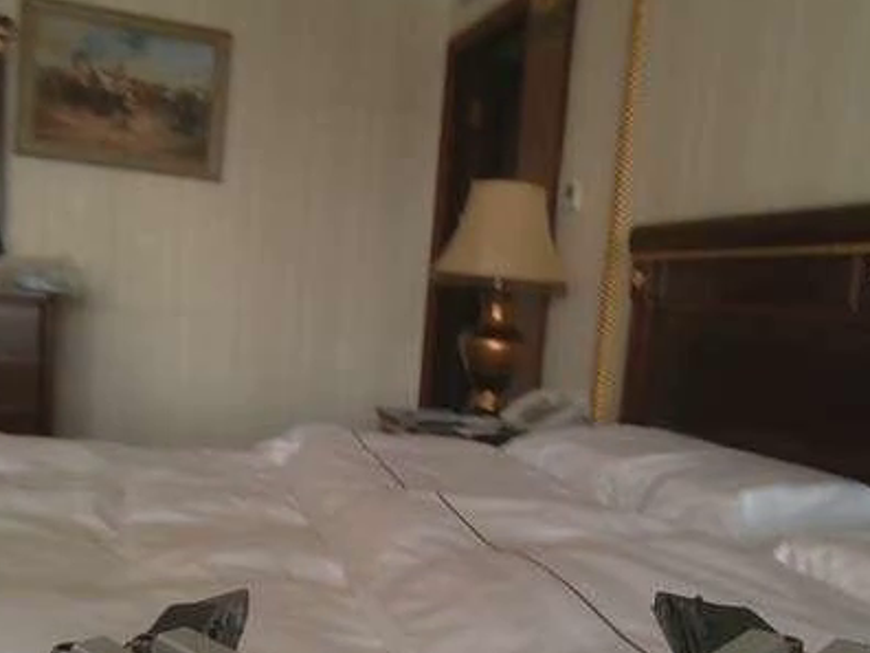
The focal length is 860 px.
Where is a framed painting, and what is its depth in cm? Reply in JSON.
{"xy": [117, 86], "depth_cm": 348.4}
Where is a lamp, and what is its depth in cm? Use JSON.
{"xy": [502, 245], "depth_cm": 257.4}
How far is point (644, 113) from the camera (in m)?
2.412
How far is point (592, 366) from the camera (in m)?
2.628
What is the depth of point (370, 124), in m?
3.851
